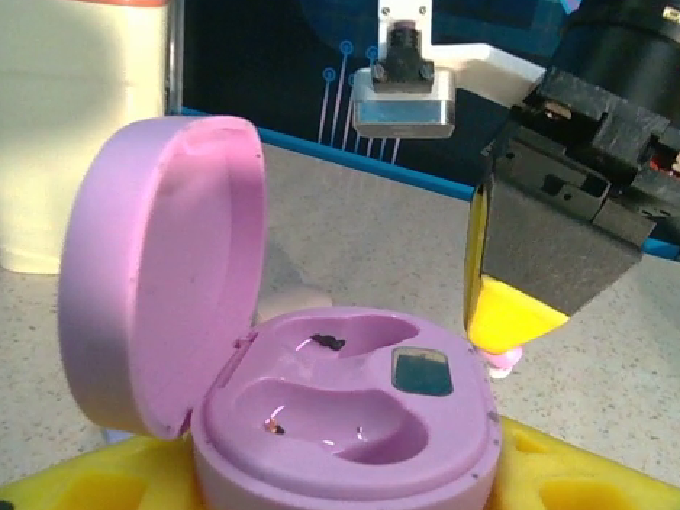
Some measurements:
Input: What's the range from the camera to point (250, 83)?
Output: 80.0 centimetres
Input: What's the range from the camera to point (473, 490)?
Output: 6.1 centimetres
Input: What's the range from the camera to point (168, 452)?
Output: 7.3 centimetres
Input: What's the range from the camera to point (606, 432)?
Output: 36.3 centimetres
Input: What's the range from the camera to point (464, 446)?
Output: 6.3 centimetres
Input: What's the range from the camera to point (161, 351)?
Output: 7.0 centimetres
